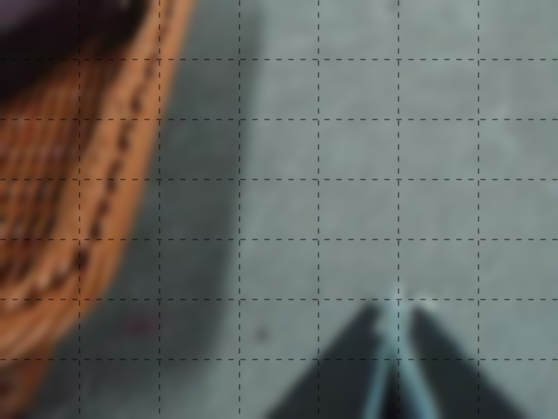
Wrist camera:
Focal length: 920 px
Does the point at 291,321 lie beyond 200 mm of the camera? yes
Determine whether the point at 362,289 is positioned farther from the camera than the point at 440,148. no
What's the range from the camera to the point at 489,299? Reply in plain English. Around 303 mm.
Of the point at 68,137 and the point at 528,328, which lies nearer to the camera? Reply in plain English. The point at 528,328 is the nearer one.
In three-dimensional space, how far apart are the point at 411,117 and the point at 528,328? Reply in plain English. roughly 127 mm
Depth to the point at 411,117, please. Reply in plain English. About 390 mm.
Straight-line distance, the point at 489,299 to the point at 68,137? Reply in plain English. About 169 mm.
